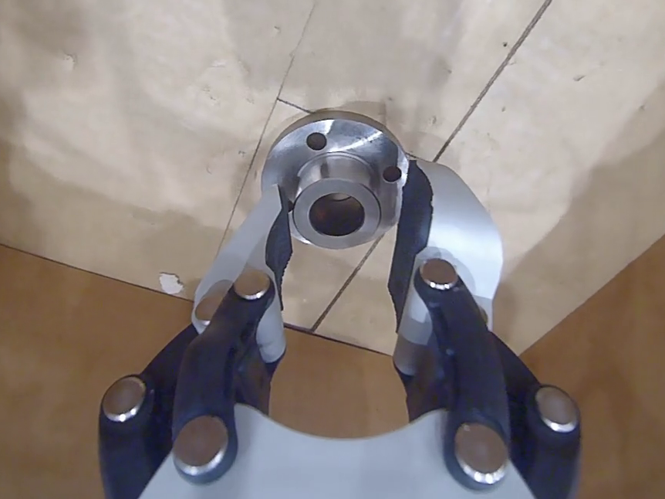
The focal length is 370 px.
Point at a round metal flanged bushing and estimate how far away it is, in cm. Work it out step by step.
Pixel: (337, 167)
Opposite edges: (319, 245), (348, 112)
Size in the image = √((348 − 319)² + (245 − 112)²) = 136 px
True size ≈ 4.6 cm
Depth = focal length × true size ÷ size in the image = 370 × 4.6 ÷ 136 = 12.5 cm
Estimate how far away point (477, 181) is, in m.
0.140
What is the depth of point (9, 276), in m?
0.147
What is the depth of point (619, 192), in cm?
14.3
